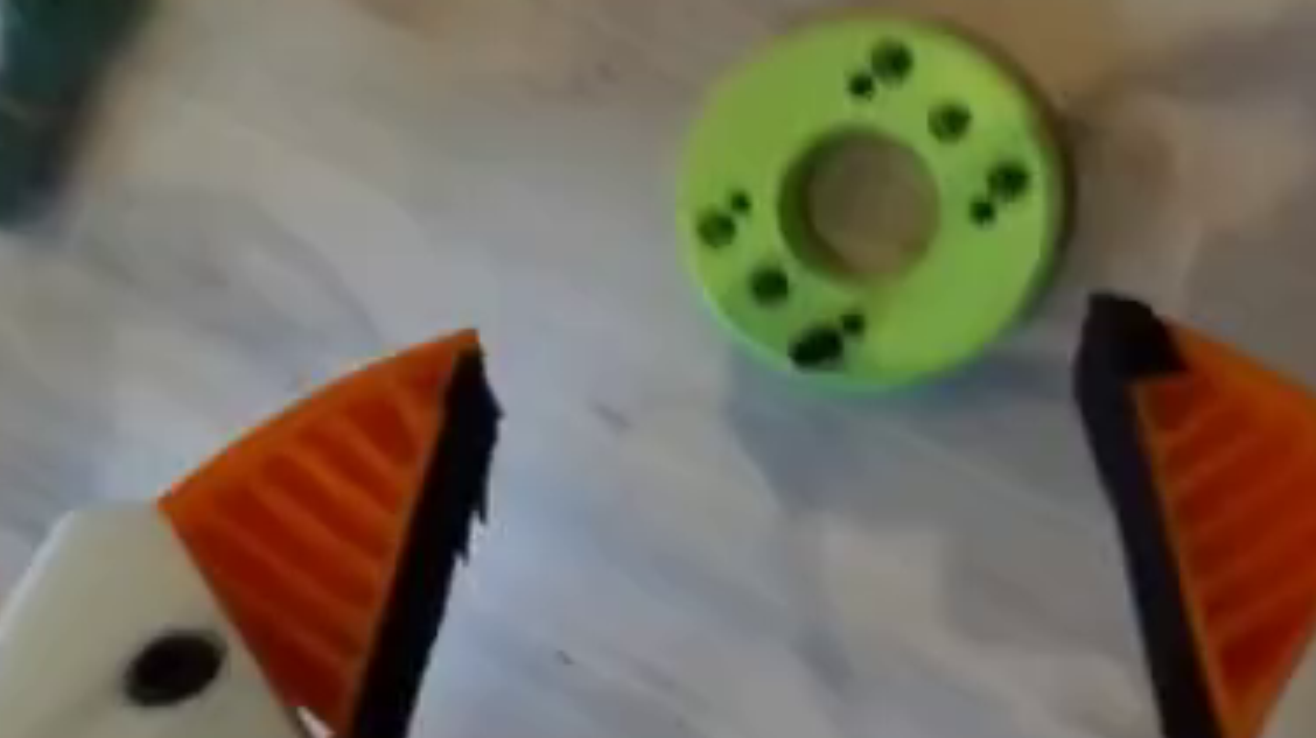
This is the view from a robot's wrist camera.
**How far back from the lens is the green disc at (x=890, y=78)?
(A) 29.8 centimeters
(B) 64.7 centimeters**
A

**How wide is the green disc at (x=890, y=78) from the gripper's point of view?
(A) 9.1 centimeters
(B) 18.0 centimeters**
A

